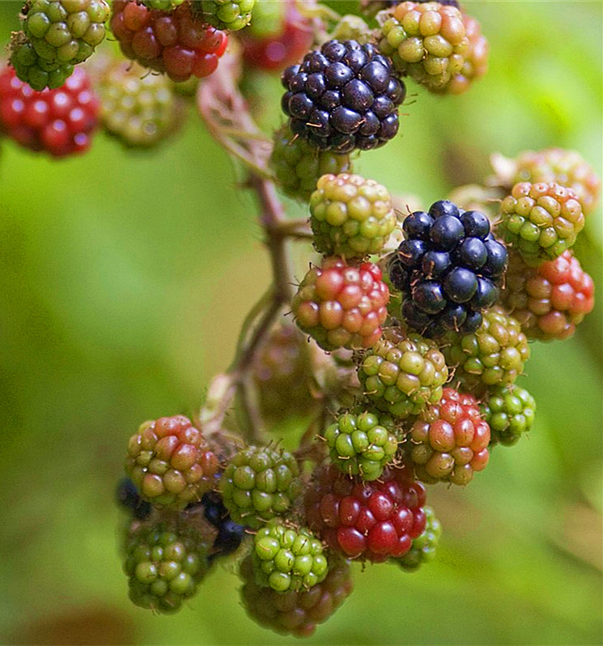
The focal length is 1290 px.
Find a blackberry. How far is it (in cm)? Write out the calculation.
Pixel: (448, 269)
Edge pixels: (438, 336), (454, 205)
Size in pixels = sqrt((454 - 438)^2 + (336 - 205)^2) = 132 px
Actual size: about 1.7 cm
Depth = focal length * actual size / size in pixels = 1290 * 1.7 / 132 = 16.6 cm
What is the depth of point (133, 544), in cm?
18.4
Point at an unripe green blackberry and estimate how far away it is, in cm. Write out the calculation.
Pixel: (295, 602)
Edge pixels: (244, 606), (349, 595)
Size in pixels = sqrt((349 - 244)^2 + (606 - 595)^2) = 106 px
Actual size: about 1.5 cm
Depth = focal length * actual size / size in pixels = 1290 * 1.5 / 106 = 18.3 cm
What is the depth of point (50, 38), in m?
0.161
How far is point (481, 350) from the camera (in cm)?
17.3
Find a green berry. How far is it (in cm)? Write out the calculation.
Pixel: (164, 564)
Edge pixels: (149, 609), (180, 523)
Size in pixels = sqrt((180 - 149)^2 + (609 - 523)^2) = 91 px
Actual size: about 1.3 cm
Depth = focal length * actual size / size in pixels = 1290 * 1.3 / 91 = 18.4 cm
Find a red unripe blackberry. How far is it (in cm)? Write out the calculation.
Pixel: (366, 512)
Edge pixels: (305, 506), (424, 518)
Size in pixels = sqrt((424 - 305)^2 + (518 - 506)^2) = 120 px
Actual size: about 1.6 cm
Depth = focal length * actual size / size in pixels = 1290 * 1.6 / 120 = 17.2 cm
